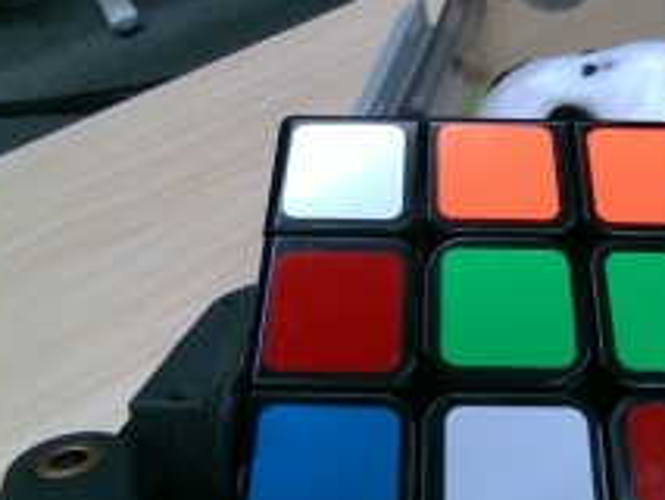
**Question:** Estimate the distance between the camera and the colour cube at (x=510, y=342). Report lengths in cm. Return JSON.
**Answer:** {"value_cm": 7.8}

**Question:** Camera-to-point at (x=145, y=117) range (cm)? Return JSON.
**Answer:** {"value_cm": 46.2}

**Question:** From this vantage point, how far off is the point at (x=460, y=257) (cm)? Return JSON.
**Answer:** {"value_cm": 8.5}

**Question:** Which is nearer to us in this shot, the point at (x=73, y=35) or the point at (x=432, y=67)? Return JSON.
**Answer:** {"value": "point at (x=432, y=67)"}

